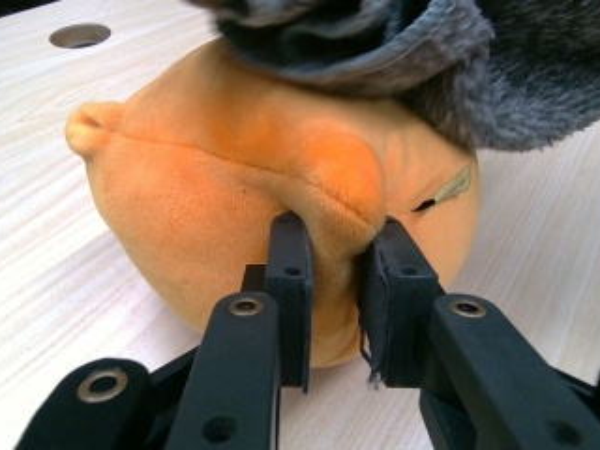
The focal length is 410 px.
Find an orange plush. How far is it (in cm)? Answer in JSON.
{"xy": [229, 147], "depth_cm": 11.2}
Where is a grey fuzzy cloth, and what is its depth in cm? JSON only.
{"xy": [512, 70], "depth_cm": 13.5}
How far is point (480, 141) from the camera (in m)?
0.14
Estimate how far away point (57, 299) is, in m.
0.18
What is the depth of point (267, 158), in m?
0.10
